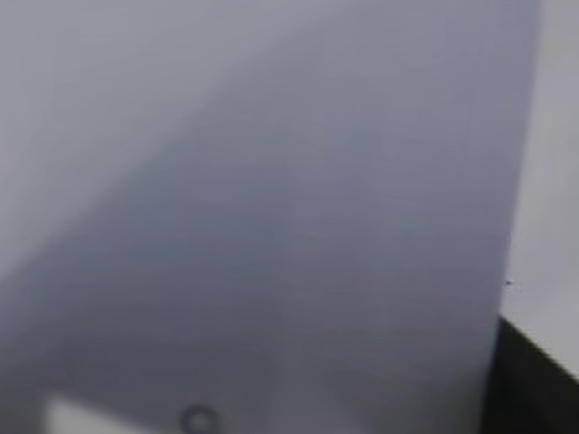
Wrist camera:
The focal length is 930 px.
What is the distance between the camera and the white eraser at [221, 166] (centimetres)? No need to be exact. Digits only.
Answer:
10
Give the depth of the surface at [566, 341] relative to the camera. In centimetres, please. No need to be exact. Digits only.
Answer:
26
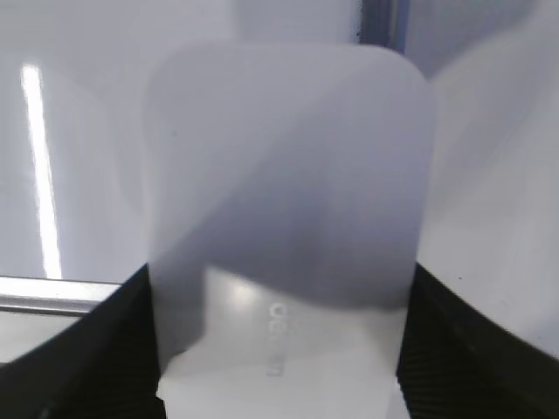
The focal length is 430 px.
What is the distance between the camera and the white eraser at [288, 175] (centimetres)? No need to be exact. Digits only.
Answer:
9
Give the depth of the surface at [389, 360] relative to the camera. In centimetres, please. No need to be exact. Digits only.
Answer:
11
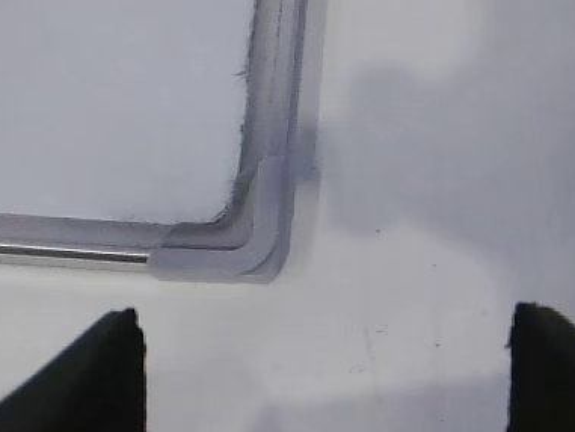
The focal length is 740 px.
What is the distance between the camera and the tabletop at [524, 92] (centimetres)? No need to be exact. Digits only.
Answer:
31
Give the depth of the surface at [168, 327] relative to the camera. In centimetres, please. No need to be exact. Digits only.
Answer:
28
